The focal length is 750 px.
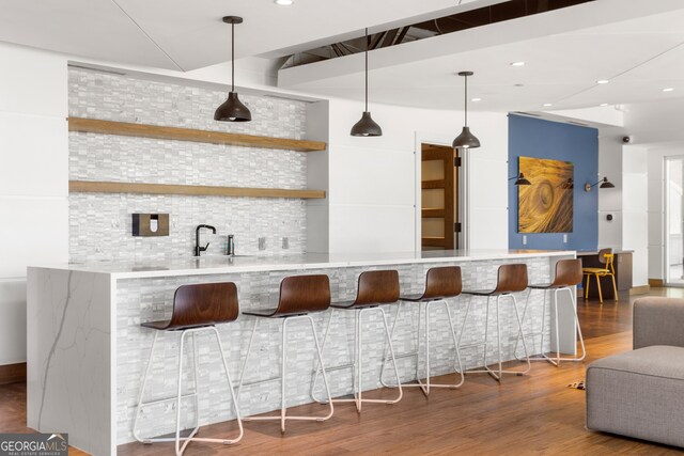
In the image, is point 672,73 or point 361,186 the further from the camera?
point 361,186

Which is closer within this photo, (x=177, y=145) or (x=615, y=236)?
(x=177, y=145)

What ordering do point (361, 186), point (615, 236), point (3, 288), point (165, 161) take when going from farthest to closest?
point (615, 236) > point (361, 186) > point (165, 161) > point (3, 288)

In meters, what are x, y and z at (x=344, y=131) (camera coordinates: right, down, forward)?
(0.03, -1.00, 7.79)

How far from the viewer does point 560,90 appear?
7.17 m

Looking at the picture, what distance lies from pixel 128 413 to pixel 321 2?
2594 mm

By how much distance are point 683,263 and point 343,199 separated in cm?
853

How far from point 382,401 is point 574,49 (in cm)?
289

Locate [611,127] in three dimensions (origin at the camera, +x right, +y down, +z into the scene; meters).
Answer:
(4.16, -1.55, 11.57)

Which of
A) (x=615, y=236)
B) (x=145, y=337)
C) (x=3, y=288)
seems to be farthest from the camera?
(x=615, y=236)

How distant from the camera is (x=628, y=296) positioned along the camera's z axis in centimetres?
1179

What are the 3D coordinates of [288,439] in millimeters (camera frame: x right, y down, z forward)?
(-307, 1202, 4262)

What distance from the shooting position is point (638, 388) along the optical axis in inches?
162

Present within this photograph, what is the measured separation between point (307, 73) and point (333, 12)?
7.65ft

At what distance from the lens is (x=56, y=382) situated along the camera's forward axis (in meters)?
4.30

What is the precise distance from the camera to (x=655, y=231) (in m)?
13.4

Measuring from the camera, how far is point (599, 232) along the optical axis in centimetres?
1252

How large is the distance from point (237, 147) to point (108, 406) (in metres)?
3.81

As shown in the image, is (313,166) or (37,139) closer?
(37,139)

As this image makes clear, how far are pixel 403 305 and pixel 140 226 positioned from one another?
2.35 m

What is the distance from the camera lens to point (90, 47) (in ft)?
17.9

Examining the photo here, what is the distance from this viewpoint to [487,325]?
20.9ft

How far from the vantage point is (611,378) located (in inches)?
166
